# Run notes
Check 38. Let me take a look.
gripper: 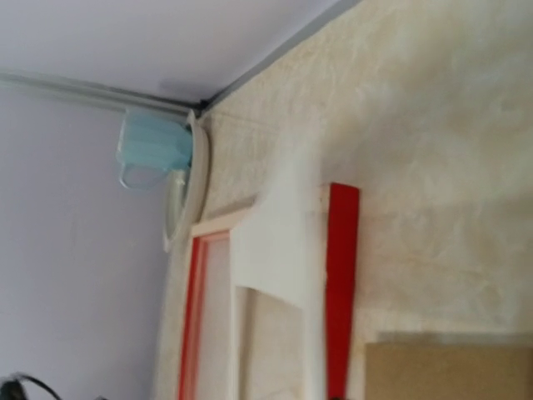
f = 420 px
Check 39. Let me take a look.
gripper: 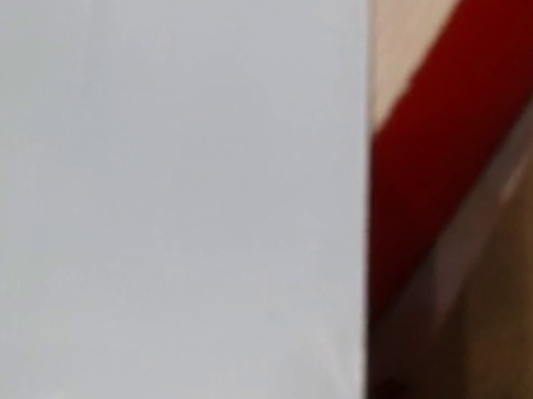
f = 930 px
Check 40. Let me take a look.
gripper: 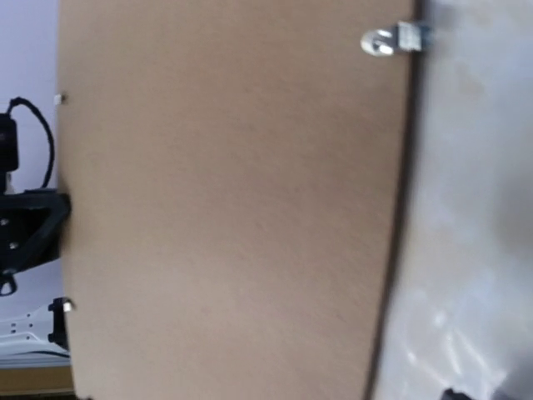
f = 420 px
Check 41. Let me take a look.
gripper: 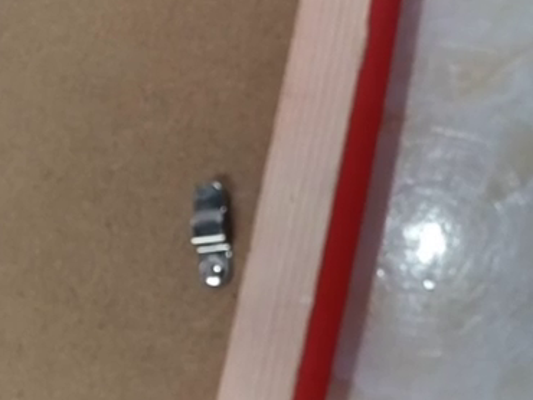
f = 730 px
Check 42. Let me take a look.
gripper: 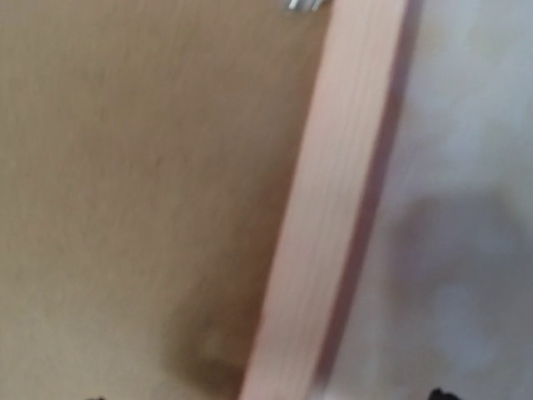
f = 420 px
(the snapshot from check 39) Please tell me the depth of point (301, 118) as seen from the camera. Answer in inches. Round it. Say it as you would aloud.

Five inches

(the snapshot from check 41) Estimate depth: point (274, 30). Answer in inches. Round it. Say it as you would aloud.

Seven inches

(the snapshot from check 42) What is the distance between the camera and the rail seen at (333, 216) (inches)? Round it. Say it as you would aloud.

Four inches

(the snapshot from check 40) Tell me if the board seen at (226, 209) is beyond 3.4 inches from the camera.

Yes

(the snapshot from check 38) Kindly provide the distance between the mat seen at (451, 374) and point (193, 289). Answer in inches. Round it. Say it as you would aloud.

Sixteen inches

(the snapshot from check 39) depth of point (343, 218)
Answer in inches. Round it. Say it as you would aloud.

Four inches

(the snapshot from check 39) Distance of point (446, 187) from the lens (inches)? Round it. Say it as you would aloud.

Four inches

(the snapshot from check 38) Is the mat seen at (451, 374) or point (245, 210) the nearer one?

The mat seen at (451, 374)

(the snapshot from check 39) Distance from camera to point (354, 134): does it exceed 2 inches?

Yes

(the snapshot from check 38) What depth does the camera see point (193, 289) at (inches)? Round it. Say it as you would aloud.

Twenty-one inches

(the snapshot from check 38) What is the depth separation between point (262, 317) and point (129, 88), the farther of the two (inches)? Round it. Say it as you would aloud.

Fourteen inches

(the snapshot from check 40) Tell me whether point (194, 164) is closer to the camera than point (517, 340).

No

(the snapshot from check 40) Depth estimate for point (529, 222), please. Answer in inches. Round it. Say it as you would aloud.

Three inches

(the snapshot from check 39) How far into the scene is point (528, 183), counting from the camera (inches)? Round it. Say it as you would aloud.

Four inches

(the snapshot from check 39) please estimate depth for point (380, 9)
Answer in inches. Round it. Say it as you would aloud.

Four inches

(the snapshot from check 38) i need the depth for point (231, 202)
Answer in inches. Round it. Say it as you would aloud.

Nineteen inches

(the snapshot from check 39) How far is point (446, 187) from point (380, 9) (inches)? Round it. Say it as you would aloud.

One inch

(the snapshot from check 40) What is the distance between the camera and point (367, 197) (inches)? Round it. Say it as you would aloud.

Five inches

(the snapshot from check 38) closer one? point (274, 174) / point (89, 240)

Point (274, 174)

